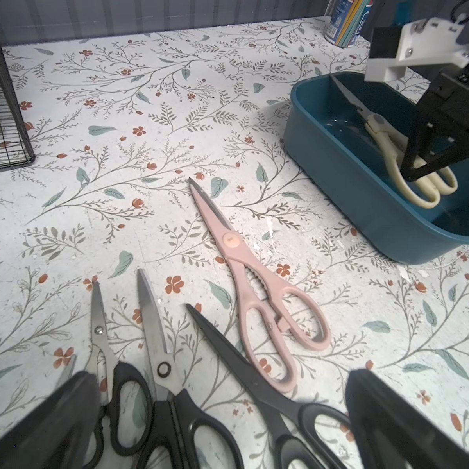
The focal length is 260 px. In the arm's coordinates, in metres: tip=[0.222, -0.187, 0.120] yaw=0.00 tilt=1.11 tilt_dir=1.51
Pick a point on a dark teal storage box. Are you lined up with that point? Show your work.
Dark teal storage box: pixel (351, 182)
Going straight down, the gripper lands at: (200, 409)
Gap right in the picture ≈ 0.141 m
Gap up in the picture ≈ 0.179 m
Picture right, in the arm's axes = (cos(yaw), sin(yaw)) = (cos(0.00), sin(0.00)) = (1.000, 0.000)
Picture up, in the arm's axes = (-sin(yaw), cos(yaw)) = (0.000, 1.000)
Move = gap right * picture right + gap up * picture up = 0.141 * (1.000, 0.000) + 0.179 * (0.000, 1.000) = (0.141, 0.179) m
New position = tip + move = (0.222, -0.187) + (0.141, 0.179) = (0.363, -0.008) m
Distance to move = sqrt(0.141^2 + 0.179^2) = 0.228 m
Lined up (within 0.02 m)? 0.228 >= 0.02, so no
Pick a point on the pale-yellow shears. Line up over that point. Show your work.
Pale-yellow shears: pixel (388, 150)
Going straight down, the gripper lands at: (200, 409)
Gap right in the picture ≈ 0.198 m
Gap up in the picture ≈ 0.229 m
Picture right, in the arm's axes = (cos(yaw), sin(yaw)) = (cos(0.00), sin(0.00)) = (1.000, 0.000)
Picture up, in the arm's axes = (-sin(yaw), cos(yaw)) = (0.000, 1.000)
Move = gap right * picture right + gap up * picture up = 0.198 * (1.000, 0.000) + 0.229 * (0.000, 1.000) = (0.198, 0.229) m
New position = tip + move = (0.222, -0.187) + (0.198, 0.229) = (0.420, 0.042) m
Distance to move = sqrt(0.198^2 + 0.229^2) = 0.303 m
Already lined up (within 0.02 m)? 0.303 >= 0.02, so no
